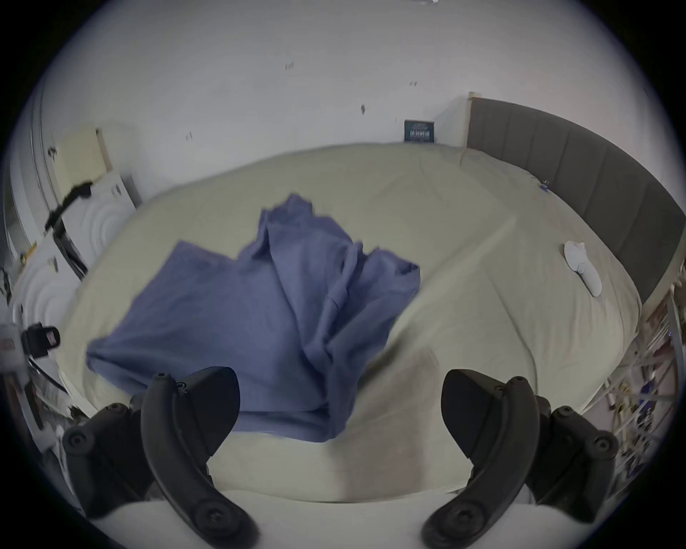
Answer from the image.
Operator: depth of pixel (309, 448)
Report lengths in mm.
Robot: 146 mm from the camera.
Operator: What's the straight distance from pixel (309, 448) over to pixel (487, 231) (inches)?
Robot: Roughly 17.2 in in a straight line.
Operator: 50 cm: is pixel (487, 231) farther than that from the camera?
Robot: no
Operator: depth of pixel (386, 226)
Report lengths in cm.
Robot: 36.1 cm, roughly.
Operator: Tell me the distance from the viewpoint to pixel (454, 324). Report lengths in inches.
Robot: 8.6 in from the camera.
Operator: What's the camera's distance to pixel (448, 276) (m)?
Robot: Maybe 0.268 m.
